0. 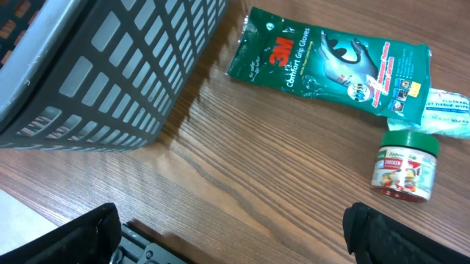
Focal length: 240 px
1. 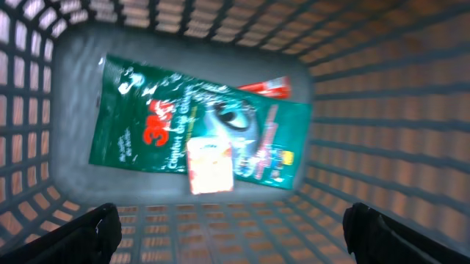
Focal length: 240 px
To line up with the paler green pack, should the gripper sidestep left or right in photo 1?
Left
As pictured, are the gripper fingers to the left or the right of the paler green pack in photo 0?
Left
